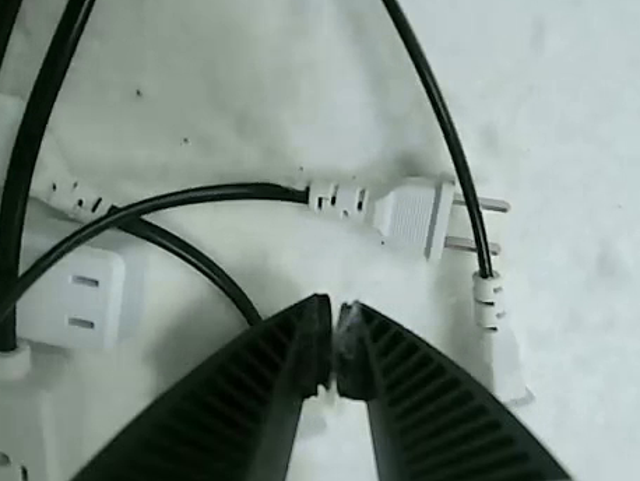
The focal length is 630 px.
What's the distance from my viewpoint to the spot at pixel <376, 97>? Around 16.7 cm.
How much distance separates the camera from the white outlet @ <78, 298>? I'd say 16.9 cm.
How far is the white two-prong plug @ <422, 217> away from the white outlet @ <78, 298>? Looks like 9.2 cm.
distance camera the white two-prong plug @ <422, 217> Somewhere near 16.6 cm.
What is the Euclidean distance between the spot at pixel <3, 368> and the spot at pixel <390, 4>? About 13.7 cm.
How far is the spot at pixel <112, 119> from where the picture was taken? The depth is 17.4 cm.
